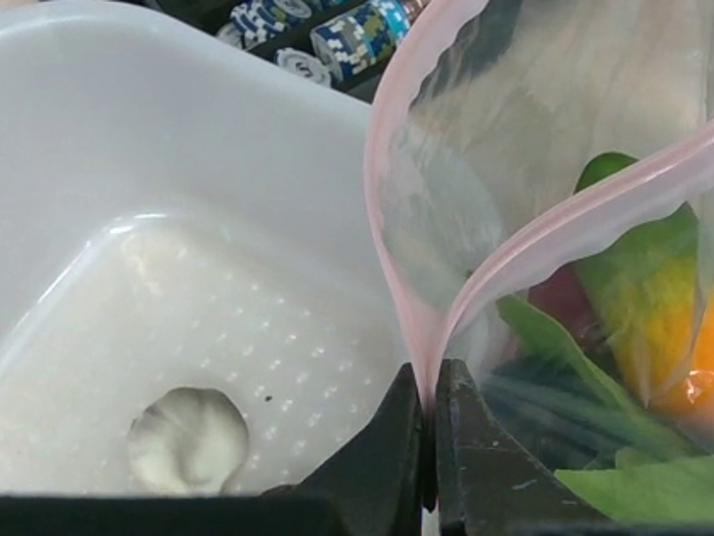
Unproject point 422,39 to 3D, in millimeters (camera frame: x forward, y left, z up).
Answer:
(174, -16, 54)

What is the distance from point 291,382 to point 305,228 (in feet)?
0.290

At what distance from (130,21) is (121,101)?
4.9 centimetres

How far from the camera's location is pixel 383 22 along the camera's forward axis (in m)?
0.458

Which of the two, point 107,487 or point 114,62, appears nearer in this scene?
point 114,62

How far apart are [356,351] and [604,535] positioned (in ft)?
1.321

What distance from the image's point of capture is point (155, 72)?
1.226 feet

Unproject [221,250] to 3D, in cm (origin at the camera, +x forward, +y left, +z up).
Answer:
(46.5, 8.2, 1.0)

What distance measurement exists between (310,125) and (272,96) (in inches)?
0.85

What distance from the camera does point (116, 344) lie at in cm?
44.1

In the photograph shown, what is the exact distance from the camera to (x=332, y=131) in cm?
34.9

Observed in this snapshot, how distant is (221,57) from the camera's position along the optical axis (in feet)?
1.154

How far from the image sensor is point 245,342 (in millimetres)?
439

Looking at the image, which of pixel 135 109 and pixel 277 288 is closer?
pixel 135 109

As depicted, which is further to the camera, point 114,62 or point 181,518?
point 114,62

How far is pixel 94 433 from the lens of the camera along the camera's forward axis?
1.375 ft

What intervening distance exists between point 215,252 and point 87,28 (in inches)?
5.96

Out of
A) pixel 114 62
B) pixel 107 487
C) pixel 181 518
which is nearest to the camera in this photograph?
pixel 181 518

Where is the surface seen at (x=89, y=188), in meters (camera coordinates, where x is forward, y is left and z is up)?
(0.438, 0.152, 0.045)

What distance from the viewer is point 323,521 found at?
0.035 meters

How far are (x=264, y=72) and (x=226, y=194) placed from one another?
112 mm

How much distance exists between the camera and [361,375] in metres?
0.427

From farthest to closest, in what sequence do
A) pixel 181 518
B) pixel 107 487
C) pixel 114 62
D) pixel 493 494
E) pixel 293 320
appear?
pixel 293 320
pixel 107 487
pixel 114 62
pixel 493 494
pixel 181 518
